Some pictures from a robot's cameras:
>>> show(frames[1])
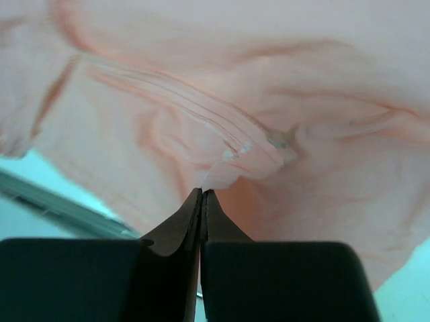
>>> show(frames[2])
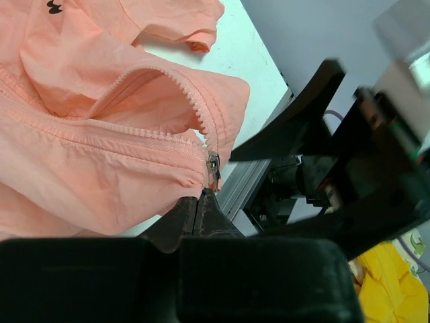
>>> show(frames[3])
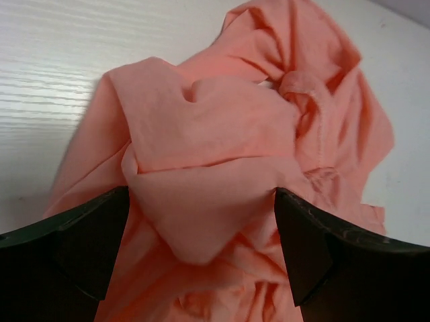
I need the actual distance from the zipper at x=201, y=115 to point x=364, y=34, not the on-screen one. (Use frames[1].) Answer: Just about 0.105m.
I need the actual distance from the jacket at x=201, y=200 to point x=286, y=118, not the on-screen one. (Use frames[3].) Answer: approx 0.083m
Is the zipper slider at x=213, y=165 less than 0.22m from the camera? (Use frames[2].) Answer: yes
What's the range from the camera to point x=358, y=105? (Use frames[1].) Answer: 0.152m, roughly.
